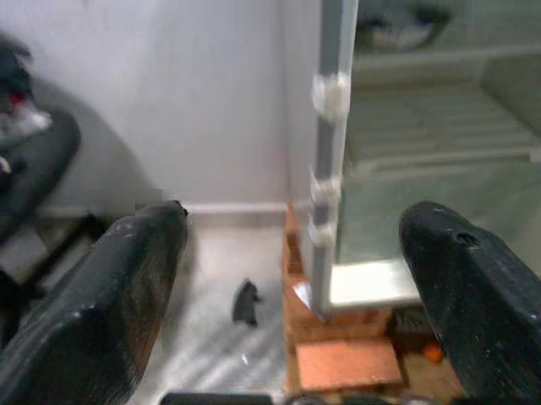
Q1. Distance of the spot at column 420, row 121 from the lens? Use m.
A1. 0.562 m from the camera.

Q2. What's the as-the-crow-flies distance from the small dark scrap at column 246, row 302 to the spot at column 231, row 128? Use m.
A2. The distance is about 0.455 m.

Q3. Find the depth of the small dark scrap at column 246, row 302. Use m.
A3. Its depth is about 0.895 m.

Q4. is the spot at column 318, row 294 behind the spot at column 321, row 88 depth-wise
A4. yes

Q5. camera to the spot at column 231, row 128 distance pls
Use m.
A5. 0.867 m.

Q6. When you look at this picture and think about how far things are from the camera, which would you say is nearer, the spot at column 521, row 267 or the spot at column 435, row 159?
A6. The spot at column 521, row 267.

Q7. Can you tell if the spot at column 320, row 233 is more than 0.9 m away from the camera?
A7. no

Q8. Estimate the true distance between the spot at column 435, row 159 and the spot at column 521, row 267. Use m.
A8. I'd say 0.479 m.

